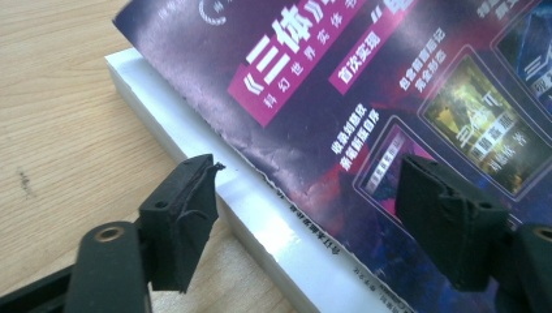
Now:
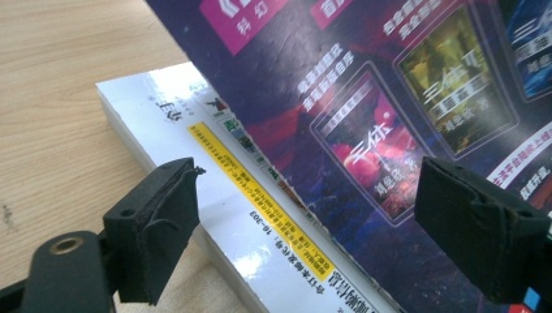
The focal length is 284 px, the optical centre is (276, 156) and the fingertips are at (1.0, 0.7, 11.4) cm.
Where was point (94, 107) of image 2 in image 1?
[102, 76]
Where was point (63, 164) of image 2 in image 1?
[75, 133]
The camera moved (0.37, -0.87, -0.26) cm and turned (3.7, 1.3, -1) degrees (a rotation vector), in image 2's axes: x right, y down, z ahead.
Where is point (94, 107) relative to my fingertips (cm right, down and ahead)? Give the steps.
In image 1: (102, 76)
Lens distortion: small
Corrected for the turn = (102, 76) rotated by (-3.7, -1.3, 1) degrees = (97, 91)
Shift in y = 91 - 107 = -16 px
Pixels from centre = 91 - 156 = -65 px
Depth = (focal length · move down - pixels from centre · move ahead) / shift = (284 · (-0.87) - (-65) · (-0.26)) / (-16) = (-247.08 - 16.9) / (-16) = -263.98 / (-16) = 16.5 cm
Right of the camera = (x - centre x) · depth / focal length = (94 - 276) · 16.5 / 284 = -10.6 cm
Down from the camera = (y - centre y) · depth / focal length = (107 - 156) · 16.5 / 284 = -2.8 cm
Offset = (right, down, depth) - fingertips = (-10.6, -2.8, 16.5) - (1.0, 0.7, 11.4) = (-11.6, -3.5, 5.1) cm
Would the fingertips close on that exact spot? no
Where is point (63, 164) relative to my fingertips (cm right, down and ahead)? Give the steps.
In image 1: (75, 133)
Lens distortion: small, but the parallax is too slight for a reliable depth
Depth ≈ 14.4 cm
Right of the camera ≈ -11.0 cm
Down from the camera ≈ 0.4 cm
Offset = (right, down, depth) - fingertips = (-11.0, 0.4, 14.4) - (1.0, 0.7, 11.4) = (-12.0, -0.3, 3.0) cm
Would the fingertips close on that exact spot? no
